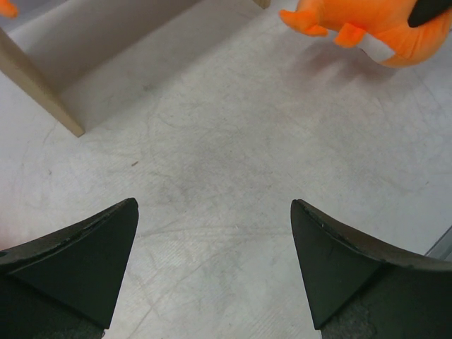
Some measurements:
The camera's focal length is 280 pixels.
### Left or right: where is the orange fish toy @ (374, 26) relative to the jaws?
Right.

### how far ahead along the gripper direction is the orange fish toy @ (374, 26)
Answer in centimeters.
27.7 centimeters.

